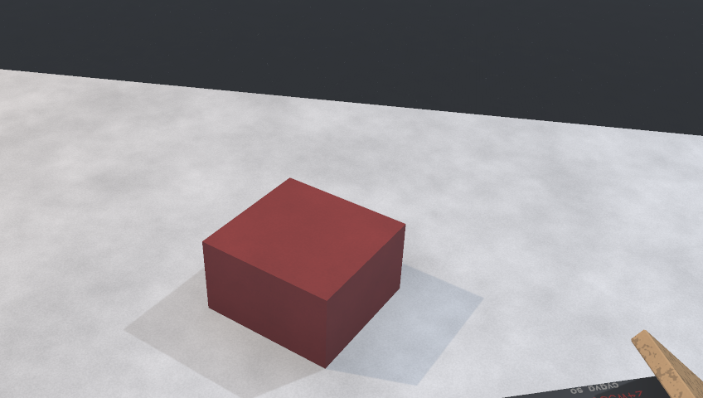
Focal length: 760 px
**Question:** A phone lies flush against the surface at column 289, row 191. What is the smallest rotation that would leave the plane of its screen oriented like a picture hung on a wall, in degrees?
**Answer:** roughly 90 deg

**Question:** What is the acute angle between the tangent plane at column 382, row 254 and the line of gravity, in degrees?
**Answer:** roughly 0 deg

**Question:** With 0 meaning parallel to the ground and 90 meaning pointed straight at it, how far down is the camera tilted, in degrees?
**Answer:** roughly 34 deg

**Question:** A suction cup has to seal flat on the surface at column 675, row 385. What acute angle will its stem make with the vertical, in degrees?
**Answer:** roughly 46 deg

